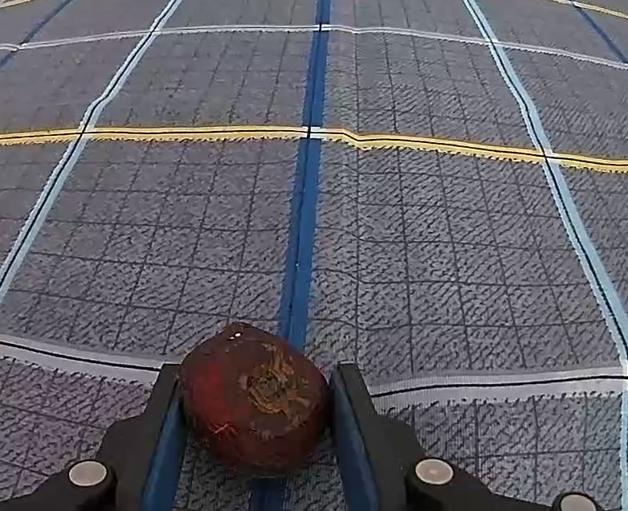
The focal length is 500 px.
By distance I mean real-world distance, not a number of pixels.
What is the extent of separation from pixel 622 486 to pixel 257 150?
17.4 centimetres

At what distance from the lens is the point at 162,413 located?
93 mm

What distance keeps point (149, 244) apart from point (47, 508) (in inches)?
4.31

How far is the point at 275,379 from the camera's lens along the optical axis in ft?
0.342

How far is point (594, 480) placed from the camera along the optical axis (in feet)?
0.358

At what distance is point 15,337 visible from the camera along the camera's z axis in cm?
13.6

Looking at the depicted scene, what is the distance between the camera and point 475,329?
0.462ft

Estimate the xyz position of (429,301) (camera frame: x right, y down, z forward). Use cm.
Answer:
(3.5, 1.4, 14.8)

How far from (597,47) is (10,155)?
1.170ft

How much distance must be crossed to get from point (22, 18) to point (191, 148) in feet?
0.862

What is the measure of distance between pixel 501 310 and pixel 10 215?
0.603 feet

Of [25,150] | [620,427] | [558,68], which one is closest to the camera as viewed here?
[620,427]

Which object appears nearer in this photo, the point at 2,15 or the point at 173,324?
the point at 173,324

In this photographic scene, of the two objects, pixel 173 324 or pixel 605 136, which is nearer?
pixel 173 324

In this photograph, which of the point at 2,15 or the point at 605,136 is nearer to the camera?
the point at 605,136

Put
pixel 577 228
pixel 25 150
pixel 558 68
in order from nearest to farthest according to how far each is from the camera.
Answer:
pixel 577 228
pixel 25 150
pixel 558 68

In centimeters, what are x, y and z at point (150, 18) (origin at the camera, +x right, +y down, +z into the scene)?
(-10.4, -15.7, 28.6)

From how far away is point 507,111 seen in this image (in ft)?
0.703

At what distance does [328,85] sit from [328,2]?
111mm

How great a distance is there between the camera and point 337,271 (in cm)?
15.4

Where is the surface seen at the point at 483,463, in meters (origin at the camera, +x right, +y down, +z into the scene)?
(0.045, 0.053, 0.115)

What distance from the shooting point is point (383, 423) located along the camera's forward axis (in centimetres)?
9.4

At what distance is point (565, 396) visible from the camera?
126mm
